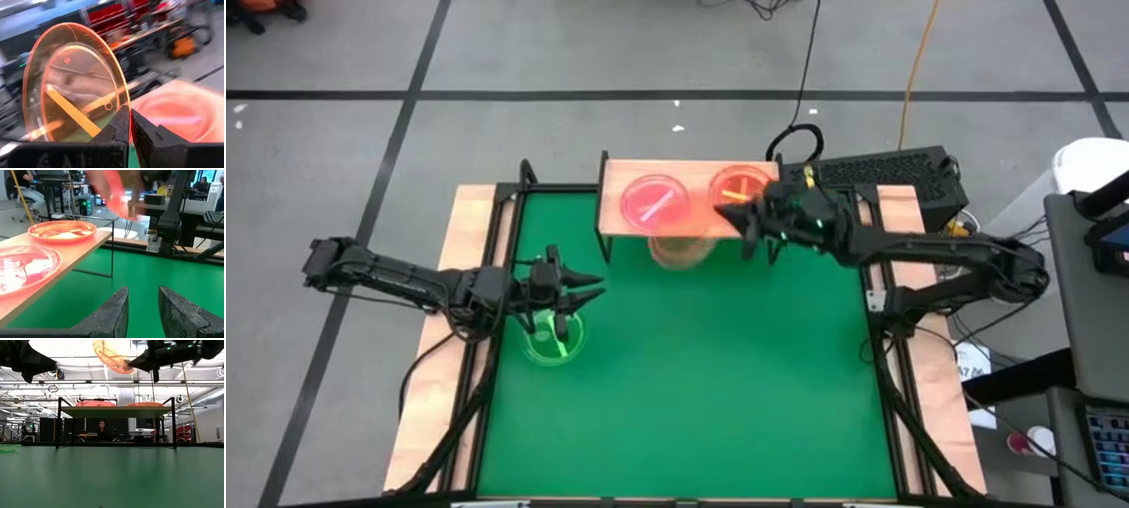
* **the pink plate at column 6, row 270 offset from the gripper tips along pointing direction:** 14.9 centimeters
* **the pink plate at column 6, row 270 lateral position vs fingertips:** Left by 20.2 centimeters
